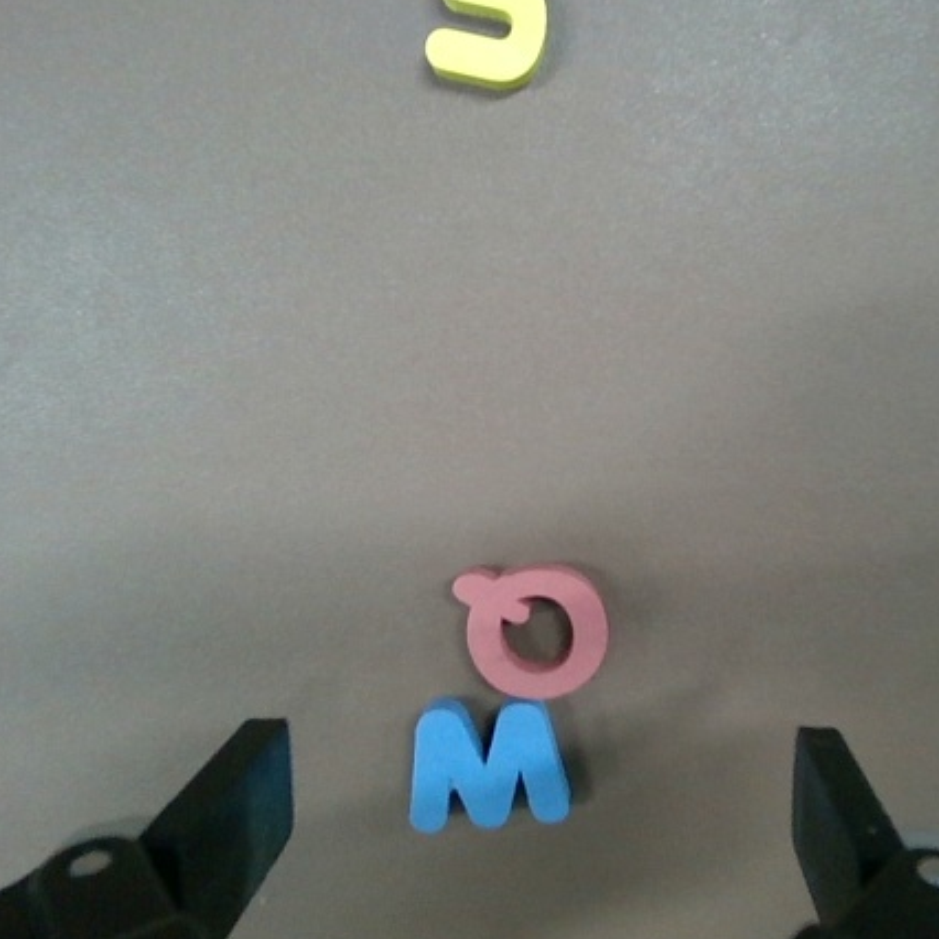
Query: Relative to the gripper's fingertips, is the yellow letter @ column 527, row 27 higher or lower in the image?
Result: Higher.
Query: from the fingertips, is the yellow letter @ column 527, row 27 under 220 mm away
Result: Yes.
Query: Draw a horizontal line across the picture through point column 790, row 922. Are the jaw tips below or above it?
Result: Above.
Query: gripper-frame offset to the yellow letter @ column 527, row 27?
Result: Left: 4 mm, up: 148 mm and forward: 27 mm.
